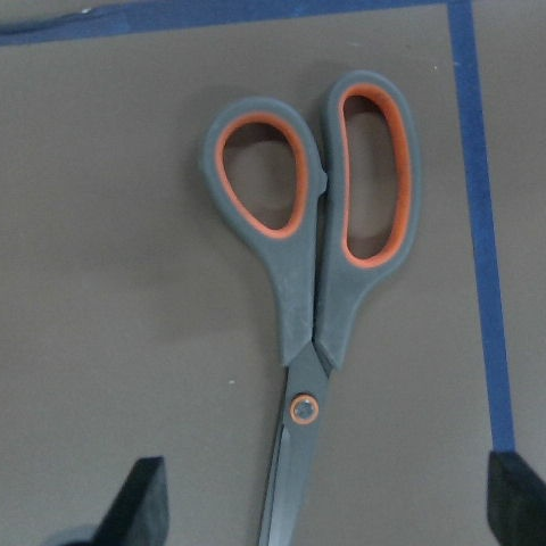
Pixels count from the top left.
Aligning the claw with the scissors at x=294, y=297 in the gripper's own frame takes 1 cm left and 5 cm up.
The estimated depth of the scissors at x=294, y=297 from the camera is 18 cm.
